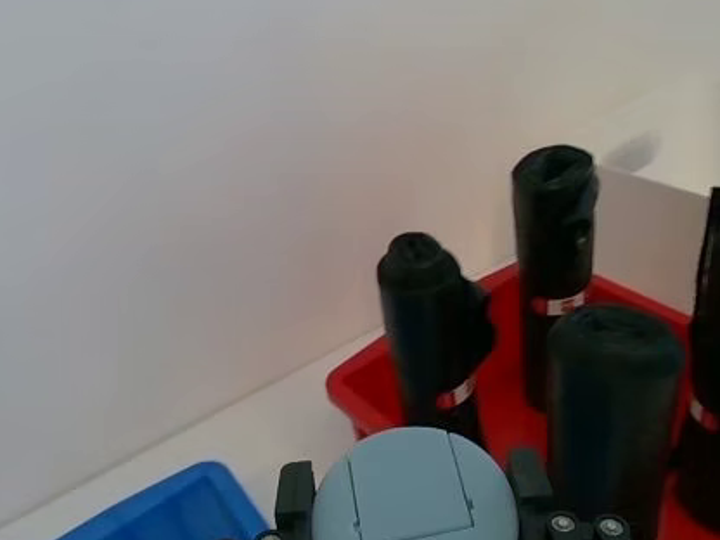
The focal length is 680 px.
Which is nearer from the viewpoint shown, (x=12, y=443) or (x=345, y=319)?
(x=12, y=443)

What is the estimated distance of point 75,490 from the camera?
43.0cm

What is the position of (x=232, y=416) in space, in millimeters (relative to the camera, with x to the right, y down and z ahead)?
(-86, 99, 466)

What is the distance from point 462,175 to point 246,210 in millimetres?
176

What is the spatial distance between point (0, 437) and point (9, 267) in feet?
0.336

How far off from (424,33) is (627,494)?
0.316 m

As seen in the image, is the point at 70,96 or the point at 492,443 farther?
the point at 492,443

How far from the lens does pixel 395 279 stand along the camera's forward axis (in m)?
0.287

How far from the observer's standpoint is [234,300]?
17.38 inches

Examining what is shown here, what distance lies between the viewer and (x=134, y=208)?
1.252ft

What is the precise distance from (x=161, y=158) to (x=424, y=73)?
185 mm

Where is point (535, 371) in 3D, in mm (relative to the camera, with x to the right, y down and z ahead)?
(103, 59, 397)

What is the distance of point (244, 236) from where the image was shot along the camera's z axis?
427 mm

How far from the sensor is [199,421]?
0.465 m

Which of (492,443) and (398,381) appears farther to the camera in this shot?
(492,443)

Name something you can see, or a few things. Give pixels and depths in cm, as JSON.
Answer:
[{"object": "light blue lid", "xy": [412, 525], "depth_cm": 16.5}]

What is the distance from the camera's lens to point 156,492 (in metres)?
0.321

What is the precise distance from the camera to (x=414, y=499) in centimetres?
16.9
